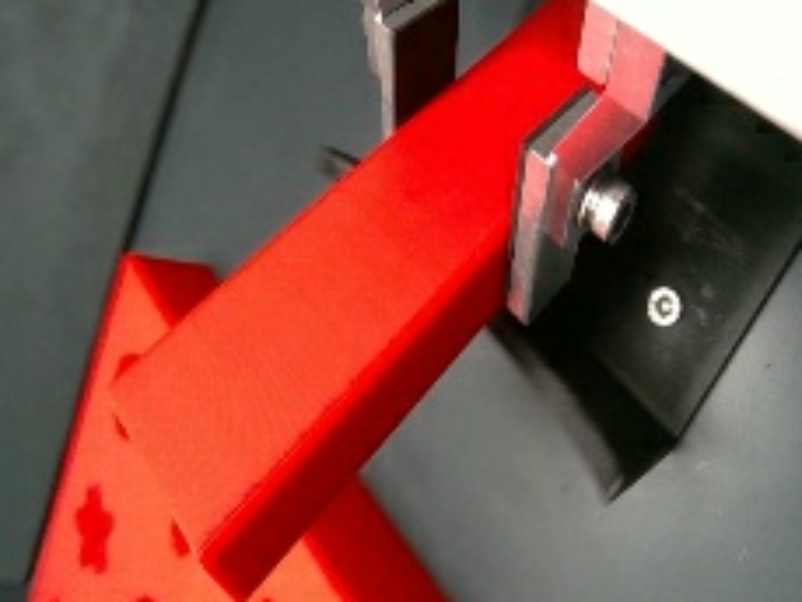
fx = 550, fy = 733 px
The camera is 8.1 inches above the table.
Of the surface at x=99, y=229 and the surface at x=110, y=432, the surface at x=99, y=229 is lower.
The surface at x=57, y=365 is 0.7 inches above the table.
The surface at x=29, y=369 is 1.2 inches above the table.
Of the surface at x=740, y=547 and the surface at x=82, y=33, the surface at x=740, y=547 is lower.
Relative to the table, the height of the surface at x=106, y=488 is 2.0 inches.
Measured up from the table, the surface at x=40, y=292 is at 1.4 inches.
